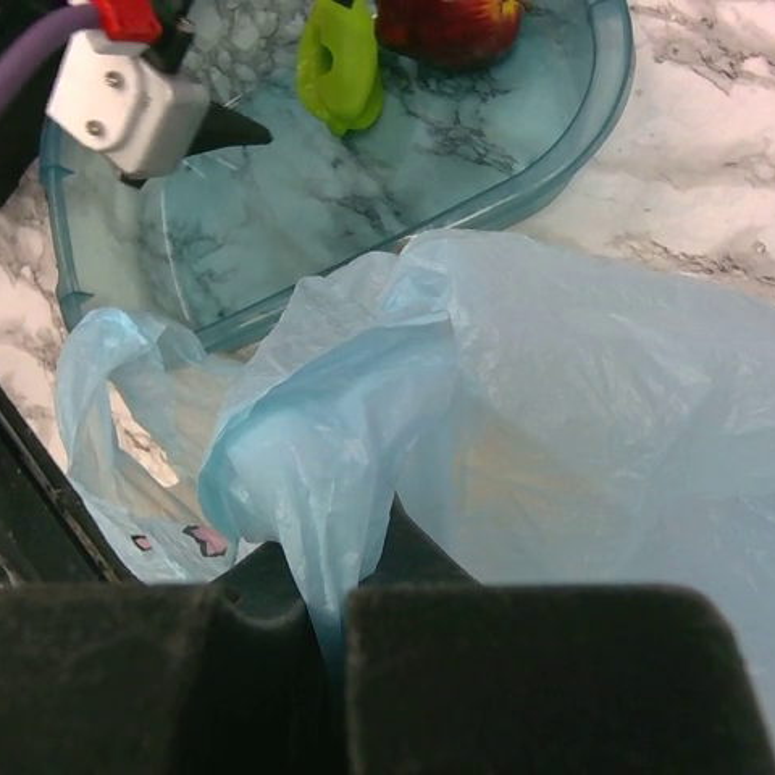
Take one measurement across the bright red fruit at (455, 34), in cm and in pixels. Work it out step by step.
Real size ≈ 8.5 cm
Opposite edges: (377, 34), (517, 34)
Apparent size = 517 − 377 = 140 px
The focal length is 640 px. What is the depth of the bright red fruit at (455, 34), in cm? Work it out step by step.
Distance = focal length × real size ÷ apparent size = 640 × 8.5 ÷ 140 = 38.9 cm
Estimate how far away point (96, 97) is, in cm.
22.6
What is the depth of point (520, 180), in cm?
29.9
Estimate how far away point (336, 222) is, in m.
0.431
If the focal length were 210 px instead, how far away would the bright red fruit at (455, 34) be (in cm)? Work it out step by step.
Distance = focal length × real size ÷ apparent size = 210 × 8.5 ÷ 140 = 12.8 cm
